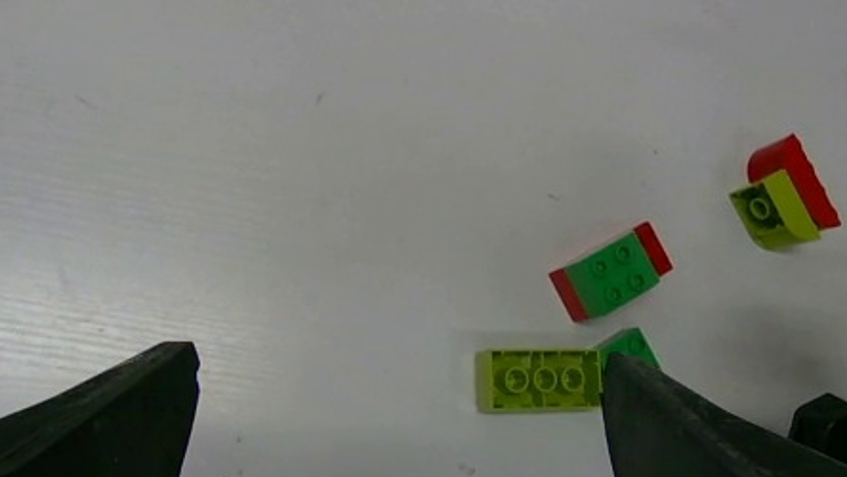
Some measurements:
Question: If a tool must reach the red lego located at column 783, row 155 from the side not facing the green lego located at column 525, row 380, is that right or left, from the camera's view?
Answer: right

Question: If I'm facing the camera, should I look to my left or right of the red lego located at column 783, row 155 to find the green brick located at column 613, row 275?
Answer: right

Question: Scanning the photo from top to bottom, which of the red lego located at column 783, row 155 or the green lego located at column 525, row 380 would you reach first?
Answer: the red lego

